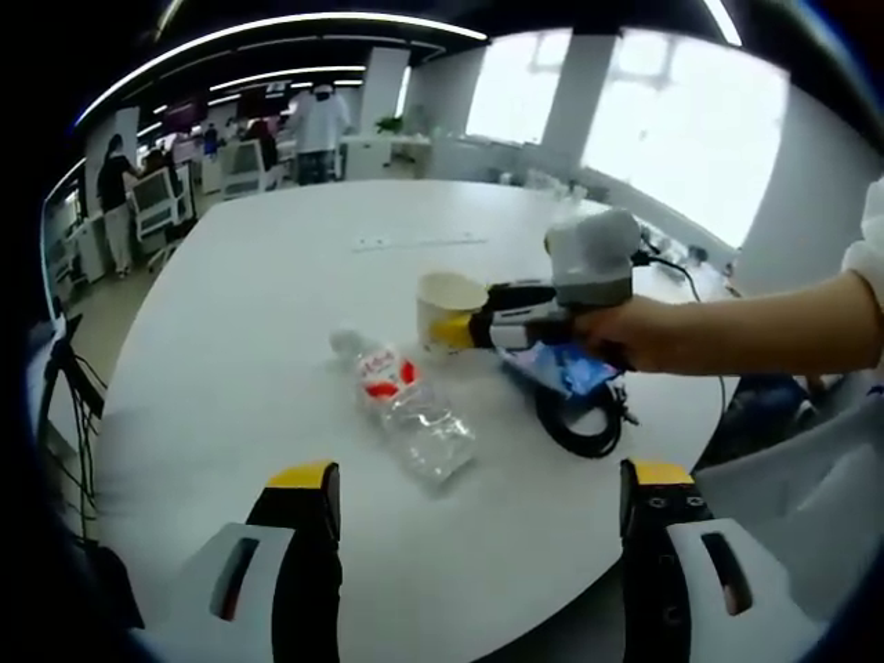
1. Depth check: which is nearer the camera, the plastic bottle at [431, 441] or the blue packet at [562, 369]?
That's the plastic bottle.
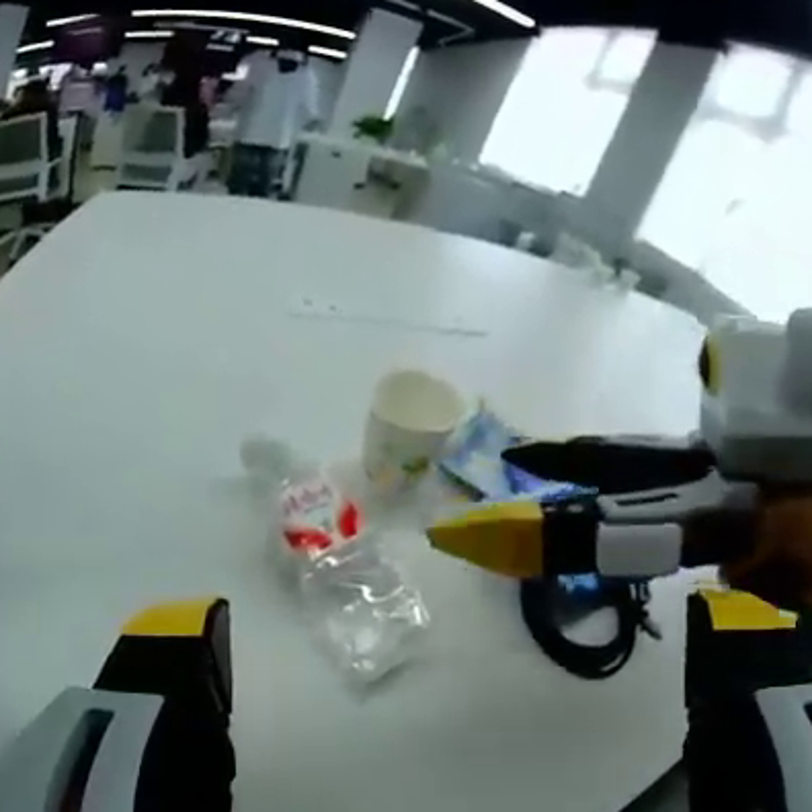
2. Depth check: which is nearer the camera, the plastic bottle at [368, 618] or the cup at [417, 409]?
That's the plastic bottle.
